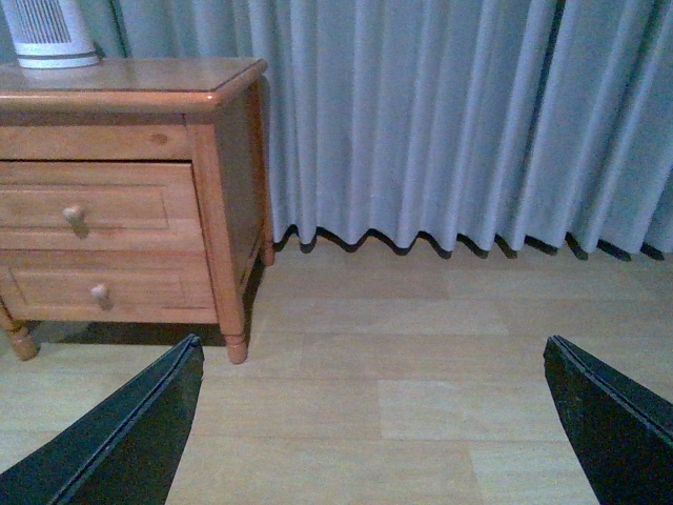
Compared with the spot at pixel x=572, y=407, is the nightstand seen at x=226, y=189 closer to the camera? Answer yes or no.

No

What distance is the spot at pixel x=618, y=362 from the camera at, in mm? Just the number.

827

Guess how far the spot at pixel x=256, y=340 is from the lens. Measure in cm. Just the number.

87.9

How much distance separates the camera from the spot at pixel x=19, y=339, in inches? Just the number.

30.9

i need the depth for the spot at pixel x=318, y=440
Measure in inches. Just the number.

26.9

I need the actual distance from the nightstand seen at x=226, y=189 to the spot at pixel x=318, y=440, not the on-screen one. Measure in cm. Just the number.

43.0

